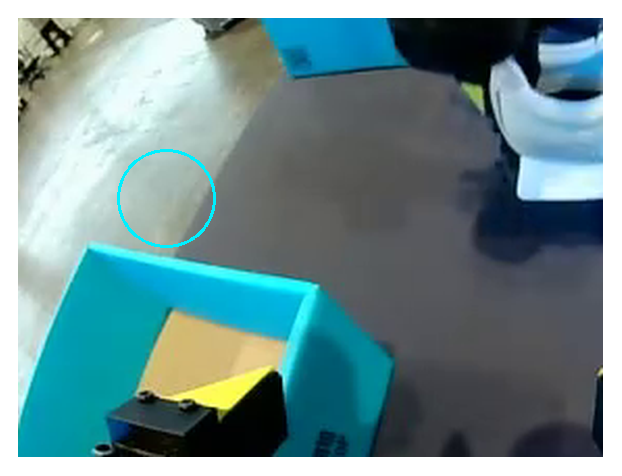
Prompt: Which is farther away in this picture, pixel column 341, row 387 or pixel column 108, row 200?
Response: Probably pixel column 108, row 200.

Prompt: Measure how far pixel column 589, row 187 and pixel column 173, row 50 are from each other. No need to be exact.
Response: I get 392 centimetres.

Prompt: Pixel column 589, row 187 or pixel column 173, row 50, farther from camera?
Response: Pixel column 173, row 50 lies farther out.

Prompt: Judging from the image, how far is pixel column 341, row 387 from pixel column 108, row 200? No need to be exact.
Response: That's roughly 260 centimetres.

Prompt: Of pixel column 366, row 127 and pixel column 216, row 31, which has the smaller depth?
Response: It's pixel column 366, row 127.

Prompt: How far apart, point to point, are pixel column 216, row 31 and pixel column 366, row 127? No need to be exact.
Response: Estimated: 322 centimetres.

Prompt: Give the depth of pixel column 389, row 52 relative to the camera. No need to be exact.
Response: 57 centimetres.

